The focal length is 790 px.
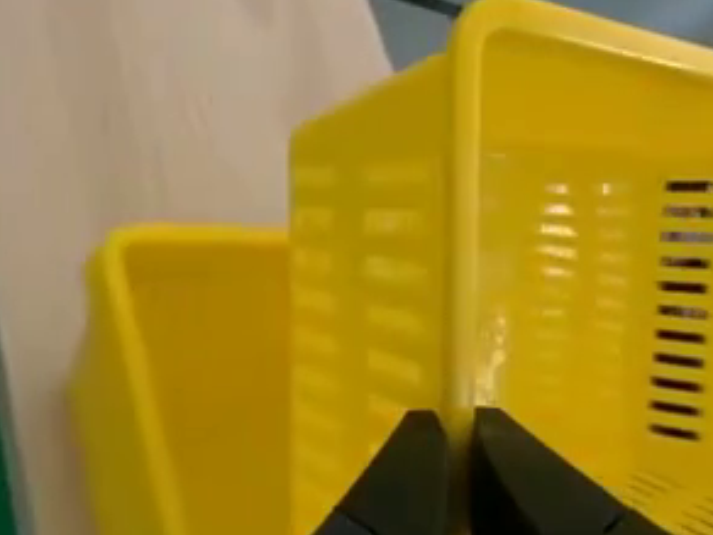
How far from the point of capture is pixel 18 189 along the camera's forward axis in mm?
217

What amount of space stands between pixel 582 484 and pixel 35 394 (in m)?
0.155

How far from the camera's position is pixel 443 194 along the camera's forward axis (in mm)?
107

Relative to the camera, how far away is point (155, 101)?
26.1 centimetres

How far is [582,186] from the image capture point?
0.200 metres

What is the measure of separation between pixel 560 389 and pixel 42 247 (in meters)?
0.143

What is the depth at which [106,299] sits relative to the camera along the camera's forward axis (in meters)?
0.154

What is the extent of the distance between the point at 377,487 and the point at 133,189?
0.181 m

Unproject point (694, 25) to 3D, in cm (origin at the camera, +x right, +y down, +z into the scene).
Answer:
(189.0, -134.6, 444.7)

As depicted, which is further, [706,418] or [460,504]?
[706,418]

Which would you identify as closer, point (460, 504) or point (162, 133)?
point (460, 504)

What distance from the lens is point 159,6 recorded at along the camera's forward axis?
0.926 feet

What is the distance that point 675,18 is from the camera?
4.290 meters

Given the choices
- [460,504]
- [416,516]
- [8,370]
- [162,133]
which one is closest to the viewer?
[416,516]

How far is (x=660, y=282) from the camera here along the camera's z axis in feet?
0.666

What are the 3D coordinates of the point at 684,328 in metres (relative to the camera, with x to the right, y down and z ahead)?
(0.084, 0.016, 0.201)

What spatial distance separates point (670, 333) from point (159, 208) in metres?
0.150

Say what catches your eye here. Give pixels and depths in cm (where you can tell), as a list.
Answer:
- shelf (177, 411)
- held basket (662, 277): 20.3 cm
